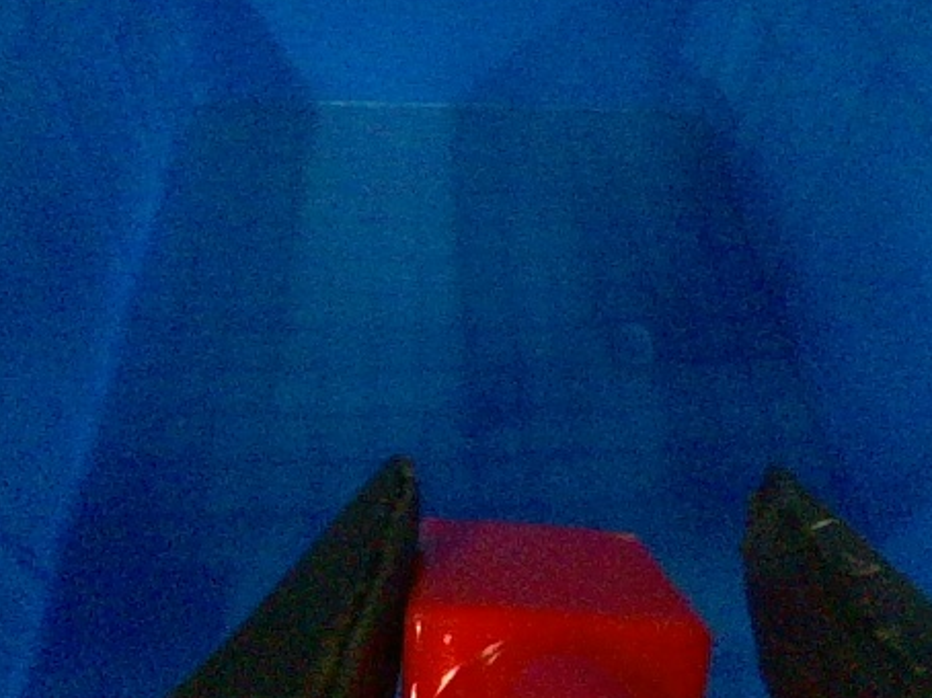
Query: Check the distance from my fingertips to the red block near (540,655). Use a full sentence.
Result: Measured from the fingertips, the red block near (540,655) is 2.6 centimeters away.
